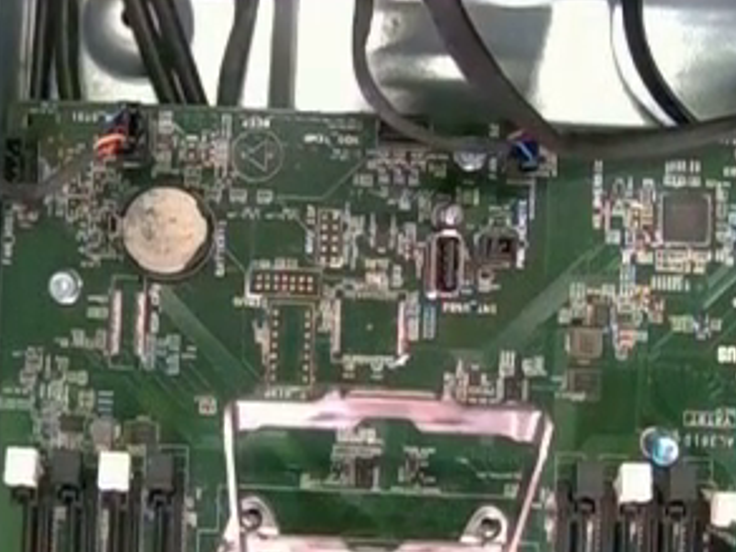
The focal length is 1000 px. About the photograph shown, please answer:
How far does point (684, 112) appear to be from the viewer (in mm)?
242

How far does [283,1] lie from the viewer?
0.828ft

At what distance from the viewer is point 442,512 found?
0.771 feet

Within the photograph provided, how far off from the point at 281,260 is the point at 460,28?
0.08 meters

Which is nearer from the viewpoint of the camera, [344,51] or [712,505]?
[712,505]

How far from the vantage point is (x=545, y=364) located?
0.778ft

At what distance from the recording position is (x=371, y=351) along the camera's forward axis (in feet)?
0.77

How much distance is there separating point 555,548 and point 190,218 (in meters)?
0.12

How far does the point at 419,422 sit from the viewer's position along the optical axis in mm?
235

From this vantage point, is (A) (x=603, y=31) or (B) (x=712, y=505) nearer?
(B) (x=712, y=505)

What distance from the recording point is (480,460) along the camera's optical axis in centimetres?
23.6

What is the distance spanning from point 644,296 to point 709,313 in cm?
1.6

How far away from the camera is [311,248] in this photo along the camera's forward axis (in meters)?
0.24

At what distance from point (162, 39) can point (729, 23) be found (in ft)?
0.47

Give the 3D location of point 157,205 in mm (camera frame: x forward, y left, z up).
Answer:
(229, 49, 16)

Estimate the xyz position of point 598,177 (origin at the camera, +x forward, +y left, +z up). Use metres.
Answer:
(0.239, -0.055, 0.023)

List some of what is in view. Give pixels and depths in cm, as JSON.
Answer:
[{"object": "cpu cover", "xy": [391, 472], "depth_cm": 23.5}]
